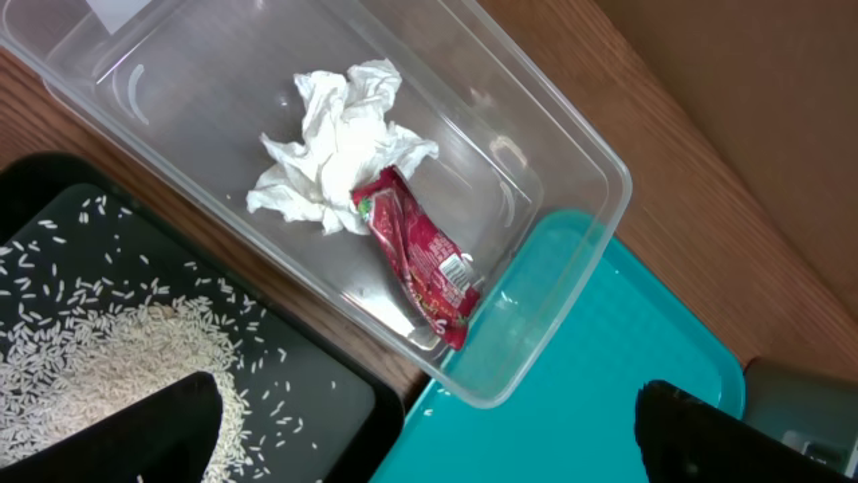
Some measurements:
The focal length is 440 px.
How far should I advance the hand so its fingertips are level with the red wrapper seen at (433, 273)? Around 20.7 centimeters forward.
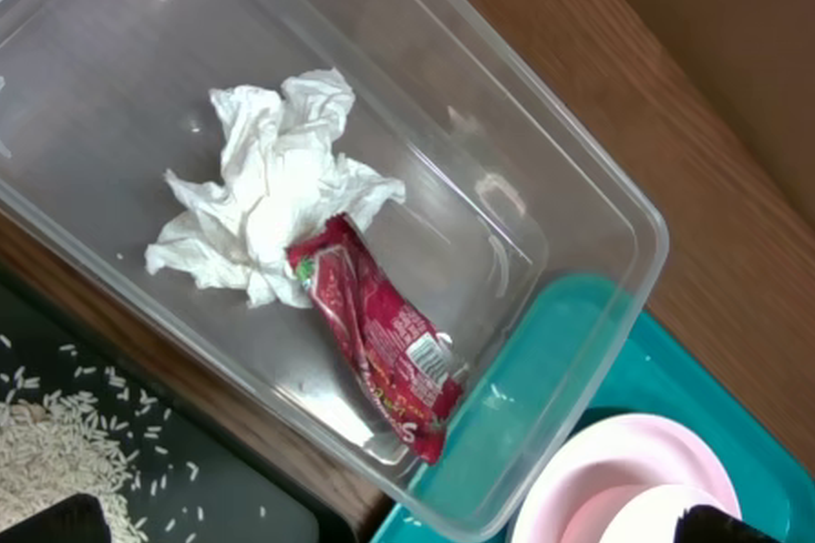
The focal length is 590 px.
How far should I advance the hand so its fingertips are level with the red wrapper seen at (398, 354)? Around 20.7 centimeters forward.
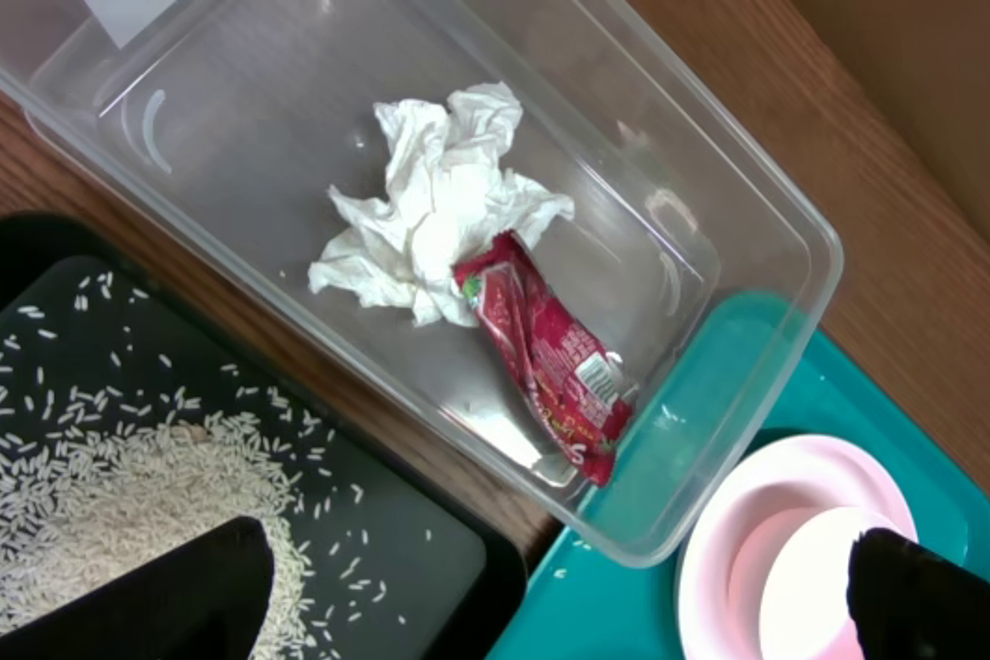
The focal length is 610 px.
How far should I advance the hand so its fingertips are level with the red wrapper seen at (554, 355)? Around 20.4 centimeters forward.
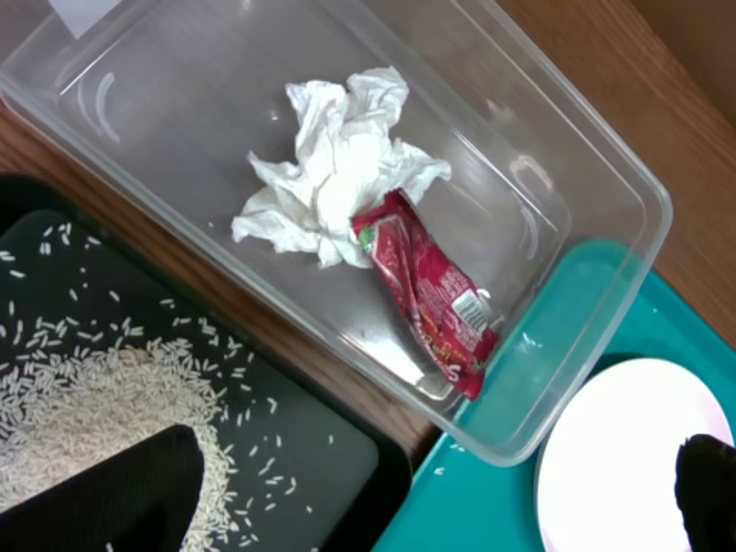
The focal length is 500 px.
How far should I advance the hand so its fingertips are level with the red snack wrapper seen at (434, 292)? Around 20.5 centimeters forward.
